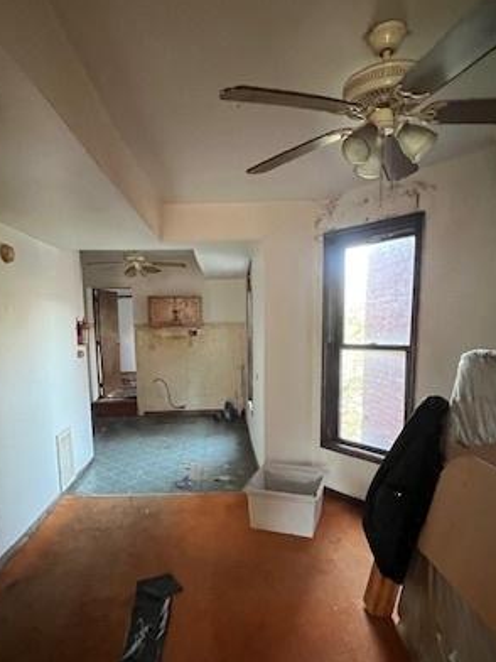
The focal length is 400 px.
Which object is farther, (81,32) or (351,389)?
(351,389)

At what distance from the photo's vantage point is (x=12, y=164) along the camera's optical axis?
1.72 metres

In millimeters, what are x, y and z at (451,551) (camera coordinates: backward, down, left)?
(-1412, 826, -747)

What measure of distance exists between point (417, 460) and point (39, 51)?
75.6 inches

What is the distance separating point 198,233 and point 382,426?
2121mm

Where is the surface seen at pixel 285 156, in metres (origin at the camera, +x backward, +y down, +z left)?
(-1.80, -0.68, -0.14)

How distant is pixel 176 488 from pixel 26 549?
1333 mm

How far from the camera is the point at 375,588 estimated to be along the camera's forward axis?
1914mm

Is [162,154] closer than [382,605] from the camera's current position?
No

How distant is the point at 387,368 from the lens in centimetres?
304

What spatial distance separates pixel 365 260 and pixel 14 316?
2593 mm

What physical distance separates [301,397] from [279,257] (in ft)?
3.83

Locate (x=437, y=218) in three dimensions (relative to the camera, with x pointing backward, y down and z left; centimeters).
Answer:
(-276, -65, -117)

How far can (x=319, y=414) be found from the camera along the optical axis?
336cm

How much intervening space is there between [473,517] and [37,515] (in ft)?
9.51

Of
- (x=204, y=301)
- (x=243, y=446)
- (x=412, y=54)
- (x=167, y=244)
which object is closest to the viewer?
(x=412, y=54)

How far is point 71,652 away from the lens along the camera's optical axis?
5.14ft

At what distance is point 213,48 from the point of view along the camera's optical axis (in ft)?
5.22

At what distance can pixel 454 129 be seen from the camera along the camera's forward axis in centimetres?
234

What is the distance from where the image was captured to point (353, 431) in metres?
3.22

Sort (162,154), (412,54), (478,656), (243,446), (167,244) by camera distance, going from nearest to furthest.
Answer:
(478,656) → (412,54) → (162,154) → (167,244) → (243,446)

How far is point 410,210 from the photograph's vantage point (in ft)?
9.47
